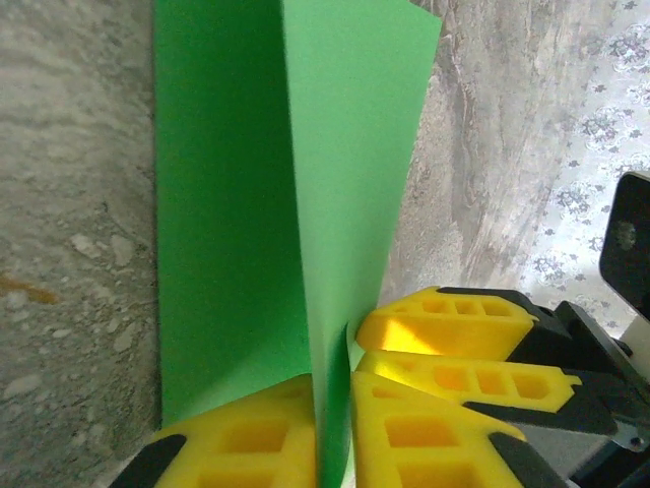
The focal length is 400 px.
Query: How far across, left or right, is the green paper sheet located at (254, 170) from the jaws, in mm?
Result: Left 17 millimeters
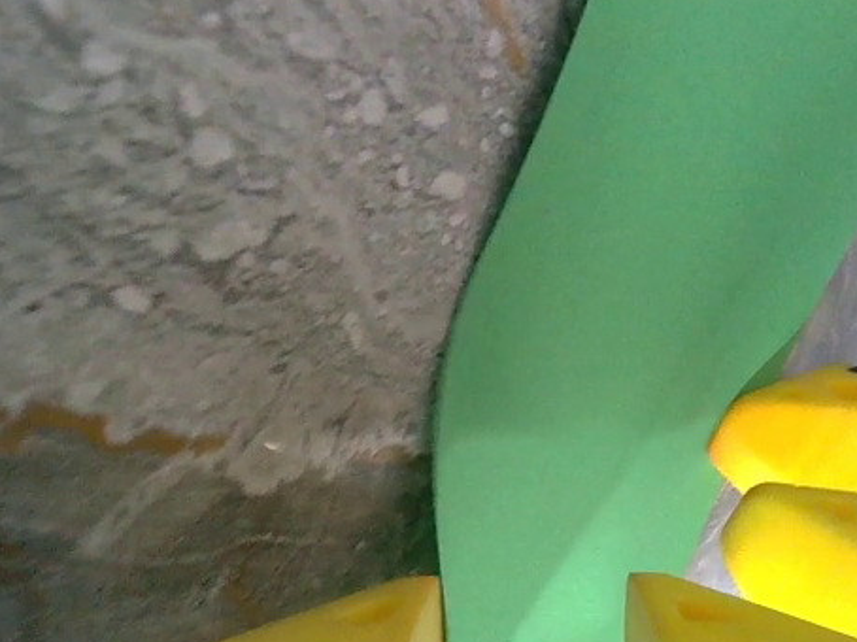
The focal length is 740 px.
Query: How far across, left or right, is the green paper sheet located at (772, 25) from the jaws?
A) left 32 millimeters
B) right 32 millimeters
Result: B
